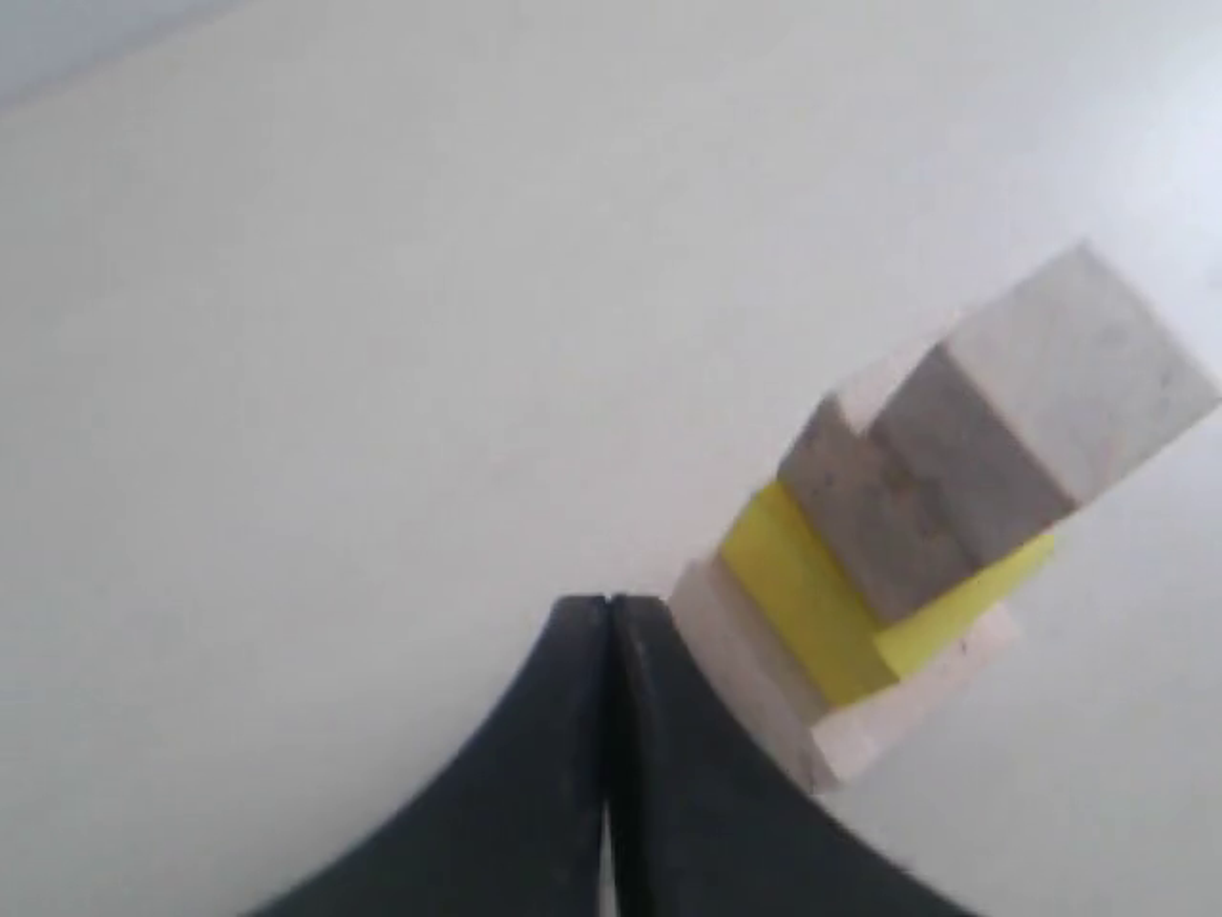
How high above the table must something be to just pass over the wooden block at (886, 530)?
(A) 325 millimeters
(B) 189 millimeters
B
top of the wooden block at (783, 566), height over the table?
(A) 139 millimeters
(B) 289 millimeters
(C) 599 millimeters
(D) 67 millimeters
A
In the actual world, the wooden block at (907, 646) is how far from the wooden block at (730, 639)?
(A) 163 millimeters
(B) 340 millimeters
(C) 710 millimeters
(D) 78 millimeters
D
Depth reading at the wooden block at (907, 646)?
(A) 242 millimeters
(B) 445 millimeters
A
